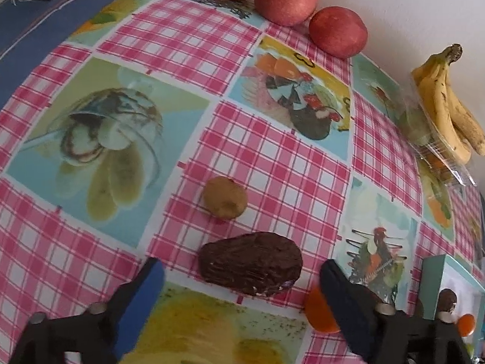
* **distance from camera to the small brown kiwi at (226, 200) (millimetres):** 128
* **the small brown kiwi at (226, 200) width estimate (millimetres):** 26
